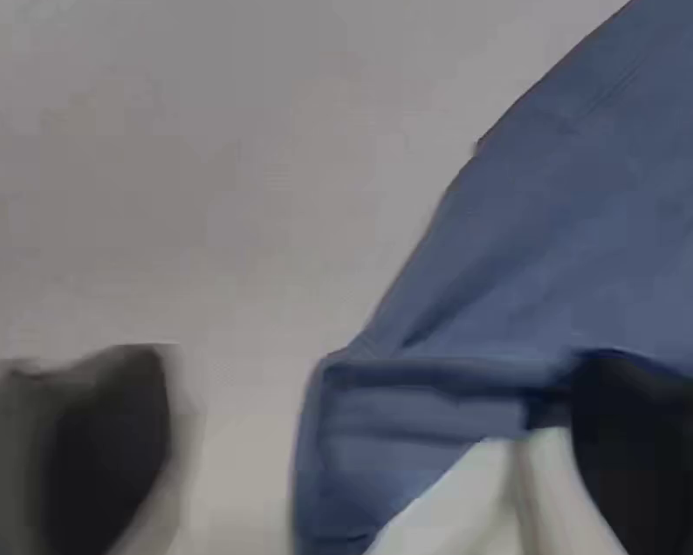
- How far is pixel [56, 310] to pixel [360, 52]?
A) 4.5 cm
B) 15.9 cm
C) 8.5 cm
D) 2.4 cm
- B
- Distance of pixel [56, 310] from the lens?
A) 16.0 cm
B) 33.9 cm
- A
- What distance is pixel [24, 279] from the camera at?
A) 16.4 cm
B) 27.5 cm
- A
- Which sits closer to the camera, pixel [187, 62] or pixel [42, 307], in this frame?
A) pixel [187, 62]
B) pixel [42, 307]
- B
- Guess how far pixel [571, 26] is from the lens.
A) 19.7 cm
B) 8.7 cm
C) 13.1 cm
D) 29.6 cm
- A
